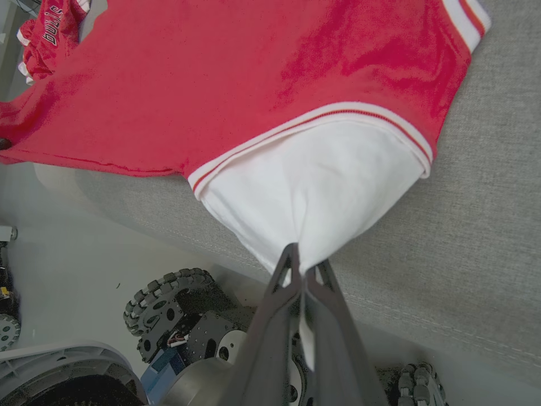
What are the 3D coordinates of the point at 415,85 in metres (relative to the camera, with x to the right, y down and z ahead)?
(0.082, -0.066, 0.152)

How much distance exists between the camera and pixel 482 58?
0.494 feet

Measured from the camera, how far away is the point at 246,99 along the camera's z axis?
217 millimetres

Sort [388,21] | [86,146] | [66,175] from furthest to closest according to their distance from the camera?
1. [66,175]
2. [86,146]
3. [388,21]

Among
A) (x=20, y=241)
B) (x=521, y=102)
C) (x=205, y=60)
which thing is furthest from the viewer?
(x=20, y=241)

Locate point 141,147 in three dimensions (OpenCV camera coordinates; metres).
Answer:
(-0.114, -0.049, 0.263)

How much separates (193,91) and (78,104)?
14.1cm

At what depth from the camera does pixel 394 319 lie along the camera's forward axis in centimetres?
16.1

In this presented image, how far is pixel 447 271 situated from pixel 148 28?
34.0cm

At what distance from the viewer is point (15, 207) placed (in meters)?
1.519

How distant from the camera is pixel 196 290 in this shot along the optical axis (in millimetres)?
505

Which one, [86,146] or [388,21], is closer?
[388,21]

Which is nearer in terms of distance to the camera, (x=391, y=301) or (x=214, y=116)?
(x=391, y=301)

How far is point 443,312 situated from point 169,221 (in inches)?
9.86

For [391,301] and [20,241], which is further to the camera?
[20,241]

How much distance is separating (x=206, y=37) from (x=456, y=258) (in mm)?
258

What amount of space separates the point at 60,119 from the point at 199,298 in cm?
33.0

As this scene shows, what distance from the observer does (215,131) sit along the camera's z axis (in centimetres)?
22.9

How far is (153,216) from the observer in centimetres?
30.9

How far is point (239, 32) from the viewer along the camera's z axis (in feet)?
0.757

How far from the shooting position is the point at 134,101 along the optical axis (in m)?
0.286

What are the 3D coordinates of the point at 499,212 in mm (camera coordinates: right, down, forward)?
(122, 5, 134)

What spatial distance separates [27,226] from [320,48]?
66.31 inches
